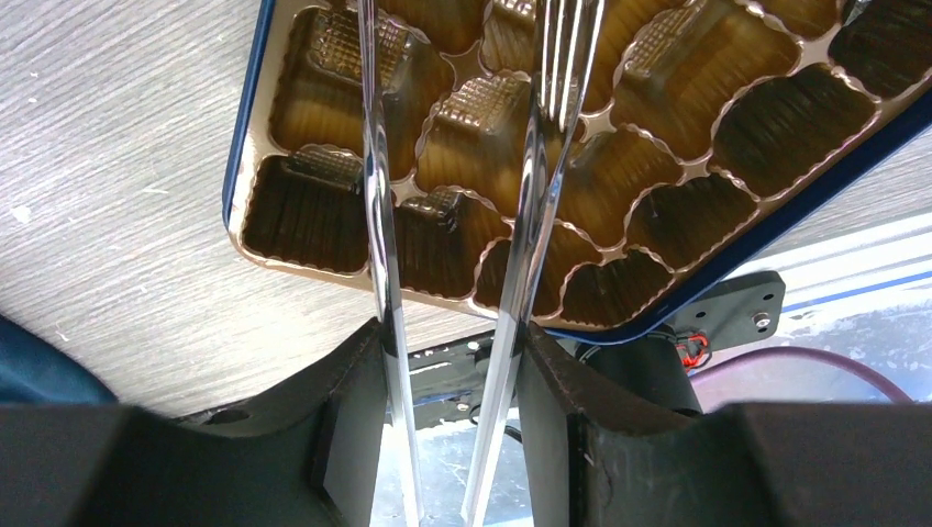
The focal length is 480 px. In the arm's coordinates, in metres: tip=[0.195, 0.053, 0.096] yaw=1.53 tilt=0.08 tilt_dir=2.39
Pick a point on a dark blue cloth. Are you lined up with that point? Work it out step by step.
Dark blue cloth: at (43, 378)
Where the gripper would land: (441, 163)
Error right in the image ≈ -0.251 m
Error up in the image ≈ -0.136 m
Image right, in the arm's axes = (cos(yaw), sin(yaw)) = (cos(1.53), sin(1.53)) = (0.041, 0.999)
Image up, in the arm's axes = (-sin(yaw), cos(yaw)) = (-0.999, 0.041)
Move = error right * image right + error up * image up = -0.251 * (0.041, 0.999) + (-0.136) * (-0.999, 0.041) = (0.126, -0.256) m
Target = tip + move = (0.195, 0.053) + (0.126, -0.256) = (0.321, -0.203) m
Distance to move = sqrt(0.126^2 + (-0.256)^2) = 0.285 m
Lined up (within 0.02 m)? 0.285 >= 0.02, so no
